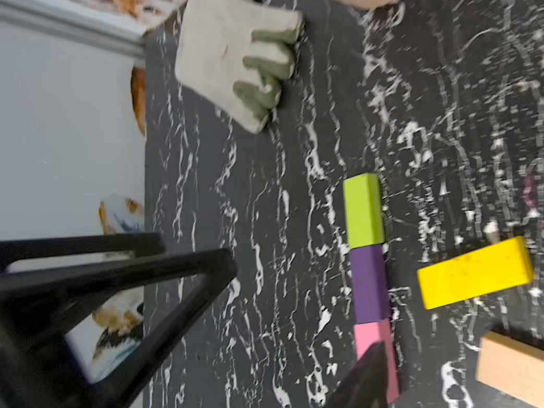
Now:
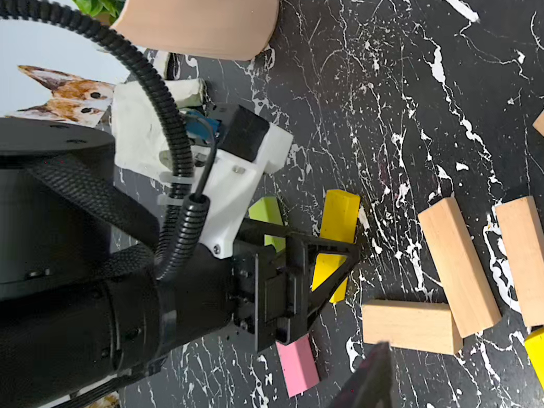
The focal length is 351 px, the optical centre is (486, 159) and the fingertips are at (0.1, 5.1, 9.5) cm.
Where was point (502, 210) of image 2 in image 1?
out of view
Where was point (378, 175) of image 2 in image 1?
[524, 192]
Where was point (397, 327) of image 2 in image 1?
[529, 379]
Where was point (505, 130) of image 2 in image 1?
out of view
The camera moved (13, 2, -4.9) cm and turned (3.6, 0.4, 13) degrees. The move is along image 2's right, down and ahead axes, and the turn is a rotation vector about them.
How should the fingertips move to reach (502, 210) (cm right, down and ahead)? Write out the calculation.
In image 1: out of view, so can't triangulate
Depth by eye ≈ 23.8 cm
Right of the camera ≈ 1.1 cm
Down from the camera ≈ 3.2 cm
Offset = (right, down, depth) - fingertips = (1.1, 3.2, 23.8) - (0.1, 5.1, 9.5) = (1.0, -1.9, 14.3) cm
Between the fingers? no
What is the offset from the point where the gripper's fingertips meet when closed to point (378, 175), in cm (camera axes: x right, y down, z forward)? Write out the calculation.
In image 1: (524, 192)
Lens distortion: small
Without the rotation = (524, 192) rotated by (-3.6, -0.4, -13) degrees = (531, 205)
Disparity in x = 531 - 378 = 153 px
Pixels from centre = 531 - 486 = 45 px
Depth = (focal length · move right - pixels from centre · move ahead) / disparity = (351 · 13 - 45 · (-4.9)) / 153 = (4563 - (-220.5)) / 153 = 4783.5 / 153 = 31.3 cm
Right of the camera = (x - centre x) · depth / focal length = (378 - 486) · 31.3 / 351 = -9.6 cm
Down from the camera = (y - centre y) · depth / focal length = (175 - 159) · 31.3 / 351 = 1.4 cm
Offset = (right, down, depth) - fingertips = (-9.6, 1.4, 31.3) - (0.1, 5.1, 9.5) = (-9.7, -3.7, 21.8) cm
Between the fingers? no
